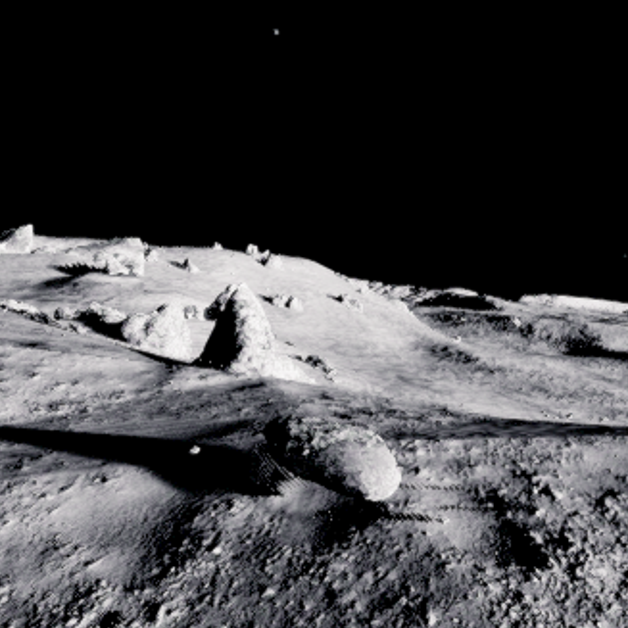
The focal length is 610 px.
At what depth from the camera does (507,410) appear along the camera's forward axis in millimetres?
56281

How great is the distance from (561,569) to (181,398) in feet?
16.0

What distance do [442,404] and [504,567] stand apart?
38.5m

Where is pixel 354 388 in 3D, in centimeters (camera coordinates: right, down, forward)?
(217, 418, 3376)

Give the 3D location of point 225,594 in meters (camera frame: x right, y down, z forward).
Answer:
(-0.50, 1.58, 3.50)

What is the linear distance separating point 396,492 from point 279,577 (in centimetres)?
110

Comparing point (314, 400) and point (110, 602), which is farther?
point (314, 400)

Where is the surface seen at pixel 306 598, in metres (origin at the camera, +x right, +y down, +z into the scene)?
(-0.05, 1.56, 3.40)

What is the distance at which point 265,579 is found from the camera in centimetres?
359

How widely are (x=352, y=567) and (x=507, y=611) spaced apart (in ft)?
2.88

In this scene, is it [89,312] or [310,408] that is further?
[89,312]

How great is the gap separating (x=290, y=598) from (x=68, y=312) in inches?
1526

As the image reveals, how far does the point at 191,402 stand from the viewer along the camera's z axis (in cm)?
714

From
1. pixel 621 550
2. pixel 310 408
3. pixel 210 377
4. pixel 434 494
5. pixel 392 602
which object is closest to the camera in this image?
pixel 392 602

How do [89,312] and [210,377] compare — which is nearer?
[210,377]

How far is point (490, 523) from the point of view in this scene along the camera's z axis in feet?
13.2

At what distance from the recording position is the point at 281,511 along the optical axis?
4228mm

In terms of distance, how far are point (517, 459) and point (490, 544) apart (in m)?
1.43

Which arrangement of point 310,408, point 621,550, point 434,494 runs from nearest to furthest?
point 621,550 → point 434,494 → point 310,408

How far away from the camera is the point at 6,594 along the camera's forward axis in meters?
3.44

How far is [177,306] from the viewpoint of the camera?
1123 inches

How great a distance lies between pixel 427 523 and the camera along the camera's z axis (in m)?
3.94

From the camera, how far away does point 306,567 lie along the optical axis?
3.65 meters
